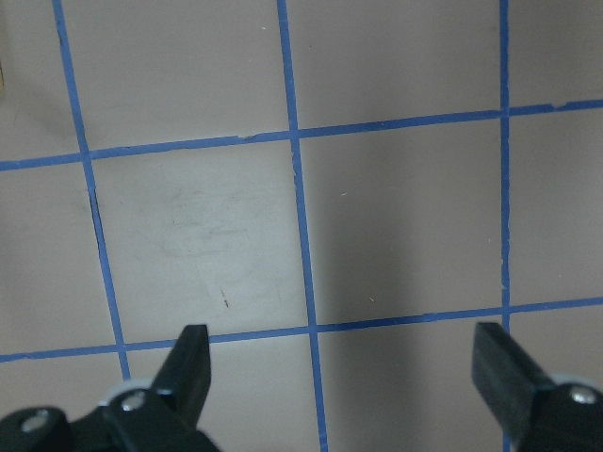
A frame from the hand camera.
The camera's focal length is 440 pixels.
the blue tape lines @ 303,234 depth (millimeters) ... 523
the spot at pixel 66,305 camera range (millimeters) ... 536
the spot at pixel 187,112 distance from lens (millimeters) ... 493
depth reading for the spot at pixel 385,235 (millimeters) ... 524
